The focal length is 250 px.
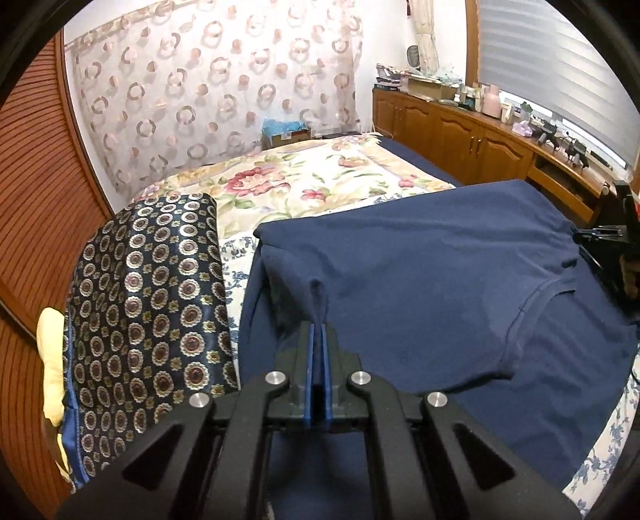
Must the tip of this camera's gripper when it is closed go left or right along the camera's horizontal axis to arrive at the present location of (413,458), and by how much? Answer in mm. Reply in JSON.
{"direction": "right", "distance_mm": 23}

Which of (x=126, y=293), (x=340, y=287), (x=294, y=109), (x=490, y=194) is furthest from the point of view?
(x=294, y=109)

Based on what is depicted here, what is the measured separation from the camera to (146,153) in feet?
4.589

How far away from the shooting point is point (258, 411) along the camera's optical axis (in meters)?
0.060

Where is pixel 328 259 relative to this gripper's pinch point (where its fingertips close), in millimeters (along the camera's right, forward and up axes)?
(11, 110, 41)

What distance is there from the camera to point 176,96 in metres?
1.231

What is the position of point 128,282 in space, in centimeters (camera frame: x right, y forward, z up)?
(-13.9, 14.2, -1.2)

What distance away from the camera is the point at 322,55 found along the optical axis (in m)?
1.405

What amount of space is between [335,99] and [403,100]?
0.556m

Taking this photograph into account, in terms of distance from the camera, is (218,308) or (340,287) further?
(340,287)

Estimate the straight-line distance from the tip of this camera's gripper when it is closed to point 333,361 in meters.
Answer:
0.043

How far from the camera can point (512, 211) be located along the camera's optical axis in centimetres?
30.2

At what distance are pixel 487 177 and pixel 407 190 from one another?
2.620ft

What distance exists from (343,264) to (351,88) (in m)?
2.098

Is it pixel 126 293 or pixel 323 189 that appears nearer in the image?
pixel 126 293

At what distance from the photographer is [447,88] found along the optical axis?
1.206 metres

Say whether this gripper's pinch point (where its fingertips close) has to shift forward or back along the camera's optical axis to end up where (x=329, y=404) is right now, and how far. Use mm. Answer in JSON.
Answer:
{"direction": "back", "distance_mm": 63}

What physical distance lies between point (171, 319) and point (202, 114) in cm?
189.2

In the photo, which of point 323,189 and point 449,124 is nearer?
point 323,189

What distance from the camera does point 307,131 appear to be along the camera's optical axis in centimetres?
165.6

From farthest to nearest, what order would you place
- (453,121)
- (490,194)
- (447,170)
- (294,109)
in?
(294,109), (447,170), (453,121), (490,194)

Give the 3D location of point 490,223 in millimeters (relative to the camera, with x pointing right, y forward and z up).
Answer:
(247, 284, 61)

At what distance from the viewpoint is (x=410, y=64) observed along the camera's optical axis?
1.598 meters

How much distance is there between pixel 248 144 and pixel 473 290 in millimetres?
1957

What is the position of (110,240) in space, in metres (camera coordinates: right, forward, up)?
(-0.189, 0.165, 0.023)

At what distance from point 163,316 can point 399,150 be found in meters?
1.358

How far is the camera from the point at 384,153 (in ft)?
3.784
